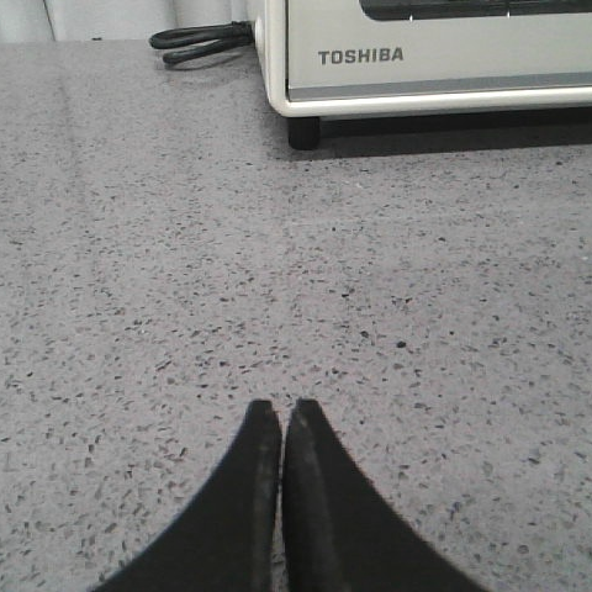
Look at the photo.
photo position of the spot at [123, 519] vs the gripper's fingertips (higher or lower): Lower
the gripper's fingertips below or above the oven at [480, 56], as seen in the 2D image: Below
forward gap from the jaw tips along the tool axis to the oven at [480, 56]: 200 mm
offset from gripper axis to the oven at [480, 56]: Right 94 mm; up 66 mm
